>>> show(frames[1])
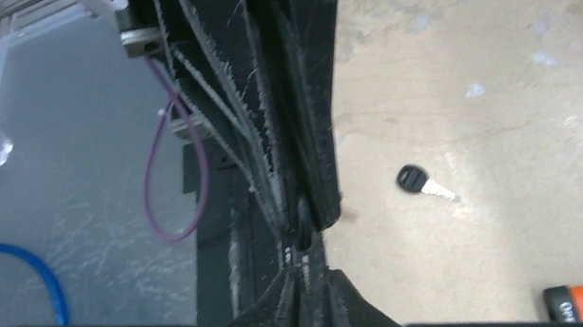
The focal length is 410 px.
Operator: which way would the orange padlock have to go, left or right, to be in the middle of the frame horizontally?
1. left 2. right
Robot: 1
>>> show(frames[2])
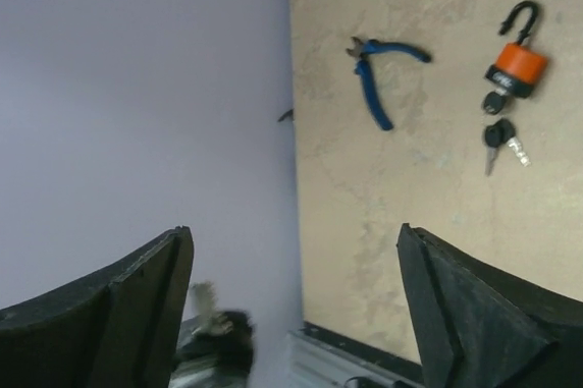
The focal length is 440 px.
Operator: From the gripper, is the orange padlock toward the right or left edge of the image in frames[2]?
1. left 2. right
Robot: 2
